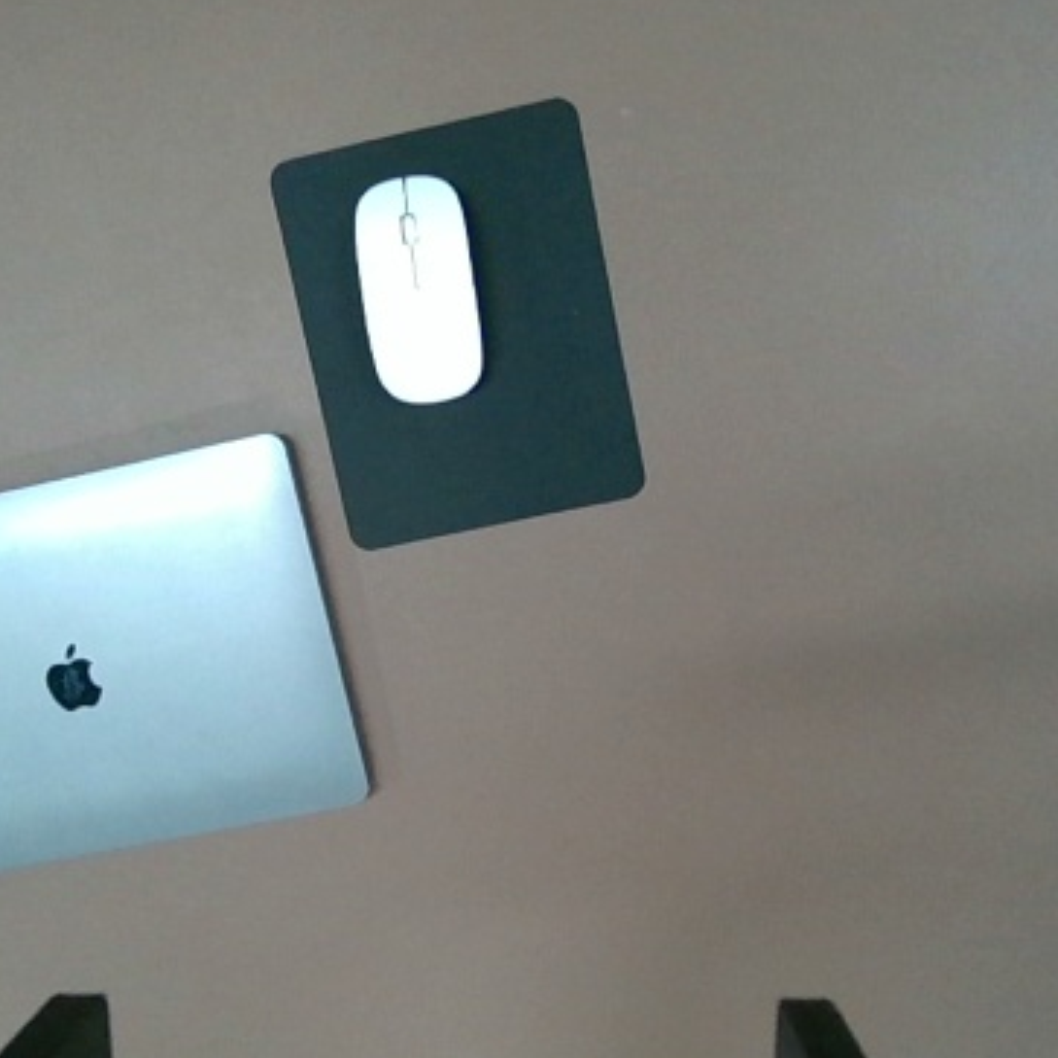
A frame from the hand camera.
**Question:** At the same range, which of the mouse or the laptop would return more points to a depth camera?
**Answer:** the laptop

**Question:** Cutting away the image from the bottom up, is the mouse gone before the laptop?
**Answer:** no

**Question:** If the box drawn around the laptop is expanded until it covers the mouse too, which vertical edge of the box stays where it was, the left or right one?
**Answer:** left

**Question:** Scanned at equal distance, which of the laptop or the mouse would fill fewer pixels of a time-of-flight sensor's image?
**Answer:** the mouse

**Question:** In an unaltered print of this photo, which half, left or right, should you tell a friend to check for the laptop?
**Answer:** left

